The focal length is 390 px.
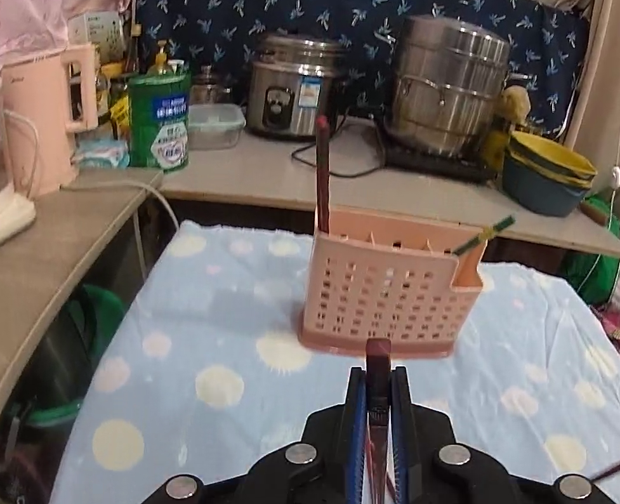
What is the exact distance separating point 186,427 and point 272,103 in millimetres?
755

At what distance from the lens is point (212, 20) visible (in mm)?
1037

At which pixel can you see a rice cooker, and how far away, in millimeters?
(294,86), 857 millimeters

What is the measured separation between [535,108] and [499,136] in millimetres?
227

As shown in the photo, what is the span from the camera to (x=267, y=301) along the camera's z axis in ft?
1.566

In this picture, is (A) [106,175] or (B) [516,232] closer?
(A) [106,175]

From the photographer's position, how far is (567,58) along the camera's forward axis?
0.923 meters

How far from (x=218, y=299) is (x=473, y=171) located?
67.7cm

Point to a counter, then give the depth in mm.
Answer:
(428,200), 758 mm

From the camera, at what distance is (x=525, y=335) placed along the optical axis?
47.4cm

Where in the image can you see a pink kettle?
[50, 117]

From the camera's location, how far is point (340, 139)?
1031 mm

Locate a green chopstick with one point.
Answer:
[483,236]

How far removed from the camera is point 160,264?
0.515 m

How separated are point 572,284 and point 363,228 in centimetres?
84.3

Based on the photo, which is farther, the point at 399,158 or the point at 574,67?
the point at 574,67

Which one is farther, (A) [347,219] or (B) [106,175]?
(B) [106,175]

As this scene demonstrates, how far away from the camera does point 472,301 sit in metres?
0.391

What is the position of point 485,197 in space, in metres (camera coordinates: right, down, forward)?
(0.393, -0.128, 0.817)

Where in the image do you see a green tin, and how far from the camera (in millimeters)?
[160, 120], 665 millimeters

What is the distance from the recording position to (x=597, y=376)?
406 millimetres

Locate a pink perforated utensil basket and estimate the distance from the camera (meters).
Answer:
[387, 296], 0.380 meters

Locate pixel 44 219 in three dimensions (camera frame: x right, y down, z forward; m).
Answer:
(-0.421, -0.056, 0.508)
